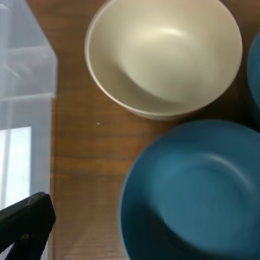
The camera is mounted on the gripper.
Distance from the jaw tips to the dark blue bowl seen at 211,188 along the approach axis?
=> 5.7 inches
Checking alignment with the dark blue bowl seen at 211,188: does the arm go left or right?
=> right
